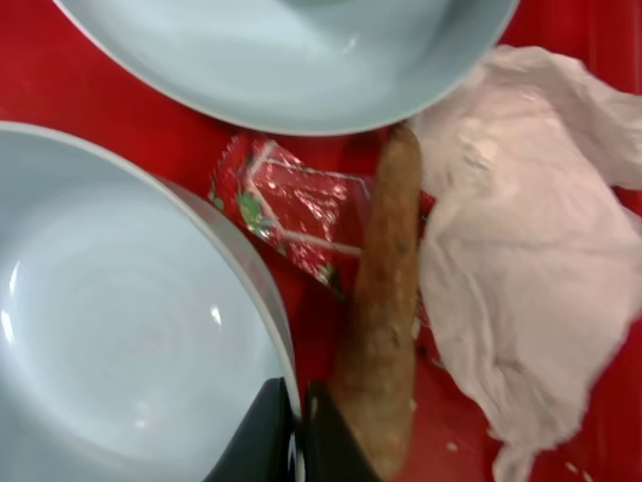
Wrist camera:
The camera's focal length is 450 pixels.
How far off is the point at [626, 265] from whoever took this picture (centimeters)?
18.0

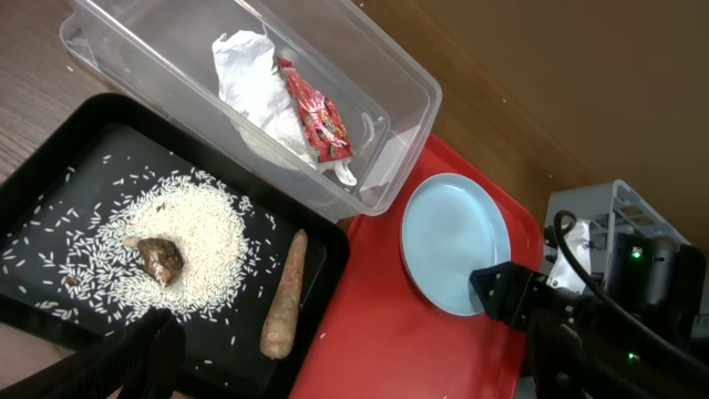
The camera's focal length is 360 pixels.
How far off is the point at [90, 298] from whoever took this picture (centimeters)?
29.1

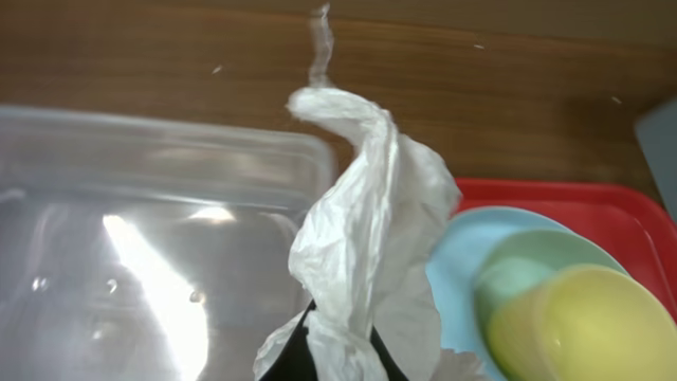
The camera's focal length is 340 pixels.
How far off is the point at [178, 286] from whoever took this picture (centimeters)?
27.2

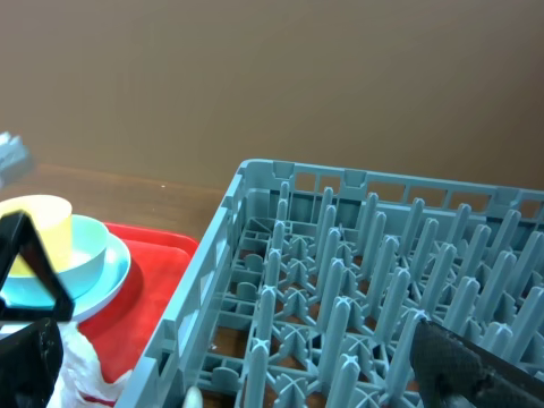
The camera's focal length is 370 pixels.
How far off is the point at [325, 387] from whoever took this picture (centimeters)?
29.0

